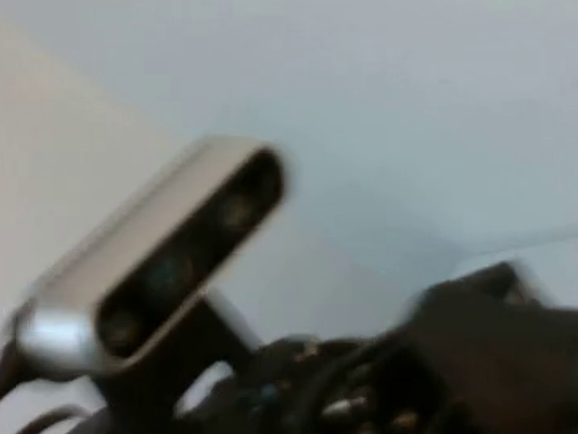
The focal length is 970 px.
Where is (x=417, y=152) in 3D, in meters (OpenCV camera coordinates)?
(0.133, -0.067, 1.009)

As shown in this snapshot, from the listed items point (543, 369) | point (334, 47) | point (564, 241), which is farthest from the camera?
point (564, 241)

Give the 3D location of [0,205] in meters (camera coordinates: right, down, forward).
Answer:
(-0.302, -0.012, 1.032)

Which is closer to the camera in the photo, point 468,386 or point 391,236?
point 468,386

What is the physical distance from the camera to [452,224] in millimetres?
1112

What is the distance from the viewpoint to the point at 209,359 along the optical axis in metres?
0.261

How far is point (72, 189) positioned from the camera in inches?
42.42

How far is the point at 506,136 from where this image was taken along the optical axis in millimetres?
920

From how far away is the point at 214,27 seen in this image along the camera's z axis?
965mm

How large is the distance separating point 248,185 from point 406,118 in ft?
2.401

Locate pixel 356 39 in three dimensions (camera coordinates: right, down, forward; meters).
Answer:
(0.061, -0.159, 0.889)

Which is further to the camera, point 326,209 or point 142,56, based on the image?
point 326,209

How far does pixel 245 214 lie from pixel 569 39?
1.903 feet

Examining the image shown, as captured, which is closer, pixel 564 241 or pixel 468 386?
pixel 468 386

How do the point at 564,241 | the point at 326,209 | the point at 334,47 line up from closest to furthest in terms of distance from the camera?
the point at 334,47 → the point at 564,241 → the point at 326,209

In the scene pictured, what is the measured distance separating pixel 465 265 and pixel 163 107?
16.16 inches

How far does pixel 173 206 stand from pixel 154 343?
0.114ft

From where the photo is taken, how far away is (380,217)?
116.5 centimetres

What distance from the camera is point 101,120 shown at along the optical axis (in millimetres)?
1117

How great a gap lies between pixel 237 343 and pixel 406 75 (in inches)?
26.31

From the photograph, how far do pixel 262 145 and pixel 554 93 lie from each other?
632 mm

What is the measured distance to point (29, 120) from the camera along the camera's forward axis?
1072 millimetres

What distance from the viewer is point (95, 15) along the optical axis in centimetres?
102.7
